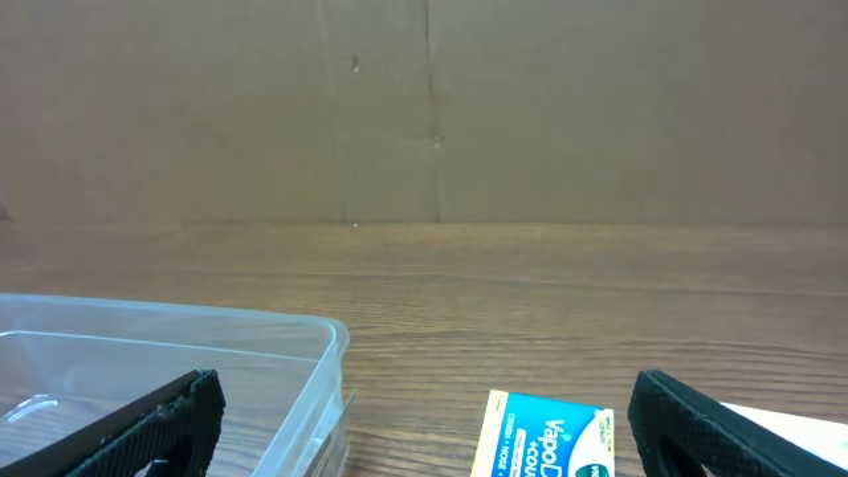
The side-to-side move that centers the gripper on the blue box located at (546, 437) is 8 centimeters to the right.
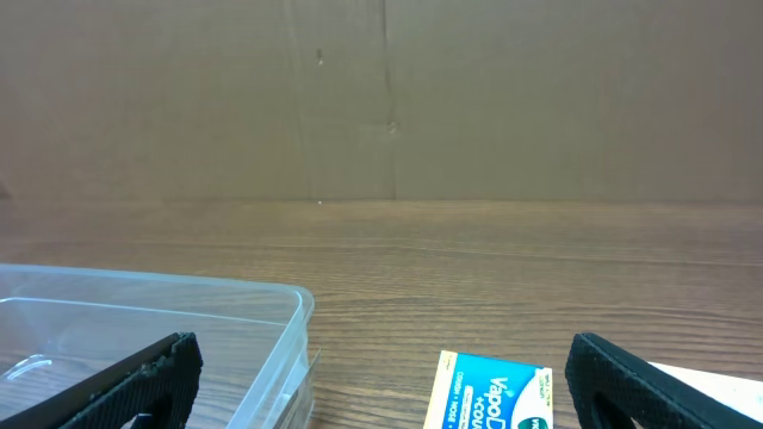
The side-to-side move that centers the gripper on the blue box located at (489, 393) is 8 centimeters to the right.
